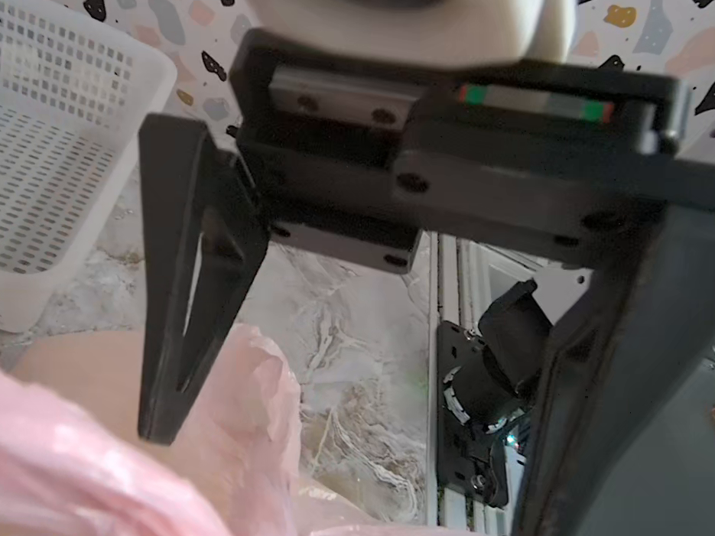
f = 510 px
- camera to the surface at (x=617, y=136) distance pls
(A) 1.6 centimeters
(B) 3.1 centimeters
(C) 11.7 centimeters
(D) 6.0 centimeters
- (C) 11.7 centimeters
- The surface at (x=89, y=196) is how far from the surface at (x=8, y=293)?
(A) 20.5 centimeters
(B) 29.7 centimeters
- (A) 20.5 centimeters
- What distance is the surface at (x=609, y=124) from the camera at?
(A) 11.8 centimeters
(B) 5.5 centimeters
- (A) 11.8 centimeters
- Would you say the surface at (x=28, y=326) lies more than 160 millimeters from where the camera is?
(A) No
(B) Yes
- (B) Yes
